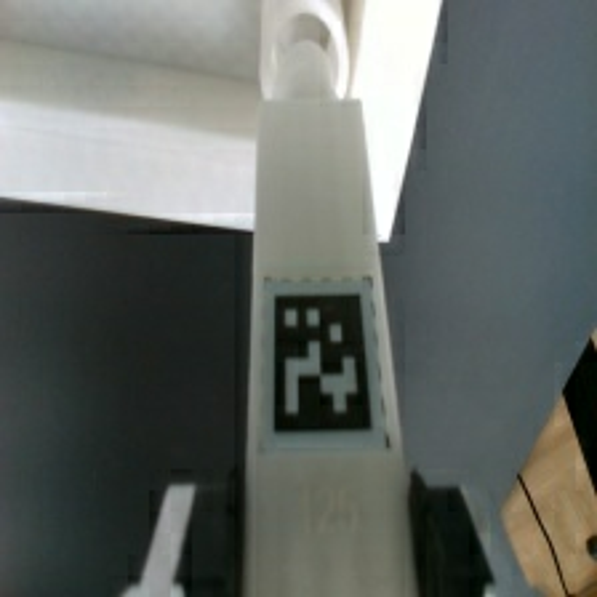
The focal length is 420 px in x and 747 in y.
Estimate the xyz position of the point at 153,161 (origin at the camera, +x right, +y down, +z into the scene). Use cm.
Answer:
(-6.1, -3.1, 17.3)

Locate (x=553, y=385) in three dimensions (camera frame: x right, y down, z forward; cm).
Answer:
(17.1, 3.5, 28.8)

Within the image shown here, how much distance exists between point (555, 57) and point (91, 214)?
0.747ft

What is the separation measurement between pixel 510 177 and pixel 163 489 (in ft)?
0.858

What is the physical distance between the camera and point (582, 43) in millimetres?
190

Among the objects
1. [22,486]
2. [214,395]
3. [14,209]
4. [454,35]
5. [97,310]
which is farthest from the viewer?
[22,486]

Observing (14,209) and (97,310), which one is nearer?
(14,209)

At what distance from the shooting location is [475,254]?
0.780ft

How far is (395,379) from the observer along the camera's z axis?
279 mm

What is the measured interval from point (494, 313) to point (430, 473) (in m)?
0.100

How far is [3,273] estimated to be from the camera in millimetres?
229

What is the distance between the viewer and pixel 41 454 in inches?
11.64

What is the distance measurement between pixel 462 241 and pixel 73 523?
311mm

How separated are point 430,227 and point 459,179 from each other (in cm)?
2.1

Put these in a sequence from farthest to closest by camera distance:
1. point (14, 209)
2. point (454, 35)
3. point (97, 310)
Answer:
point (97, 310), point (14, 209), point (454, 35)

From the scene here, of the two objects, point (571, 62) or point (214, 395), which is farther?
point (214, 395)

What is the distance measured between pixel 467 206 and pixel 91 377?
230 millimetres

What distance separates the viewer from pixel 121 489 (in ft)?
1.037

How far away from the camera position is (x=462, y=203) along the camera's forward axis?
0.223 m

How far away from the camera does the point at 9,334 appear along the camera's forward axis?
9.76 inches

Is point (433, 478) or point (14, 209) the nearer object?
point (14, 209)

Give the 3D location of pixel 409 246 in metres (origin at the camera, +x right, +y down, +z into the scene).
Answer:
(0.059, -0.015, 0.233)

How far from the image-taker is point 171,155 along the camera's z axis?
17.3cm
